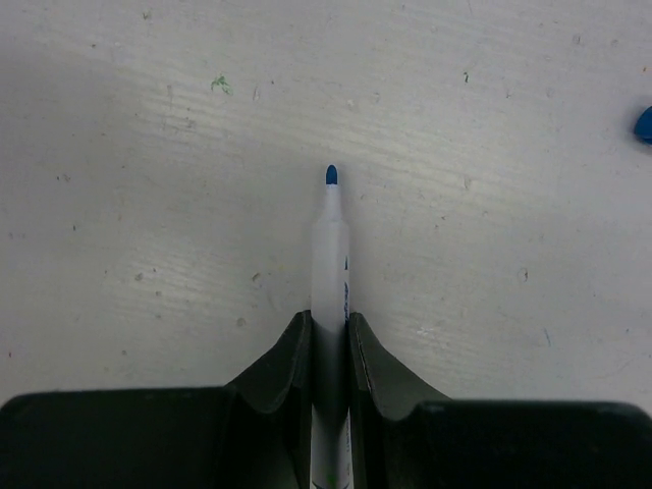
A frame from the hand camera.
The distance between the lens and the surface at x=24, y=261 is 6 in.
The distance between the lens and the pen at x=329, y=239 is 5 in.
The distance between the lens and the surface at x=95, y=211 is 6 in.
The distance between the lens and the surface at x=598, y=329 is 6 in.
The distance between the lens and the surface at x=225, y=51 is 5 in.
